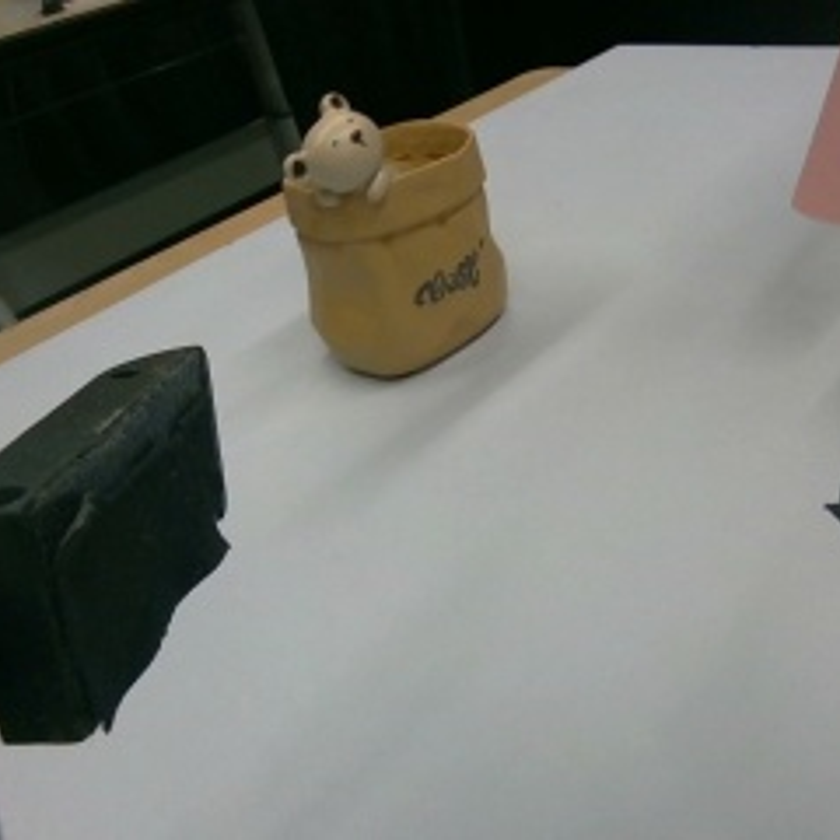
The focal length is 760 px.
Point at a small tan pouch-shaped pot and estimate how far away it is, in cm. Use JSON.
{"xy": [404, 253], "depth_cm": 28.0}
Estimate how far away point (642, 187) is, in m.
0.41
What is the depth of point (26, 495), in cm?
6.6
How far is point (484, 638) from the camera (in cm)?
20.3
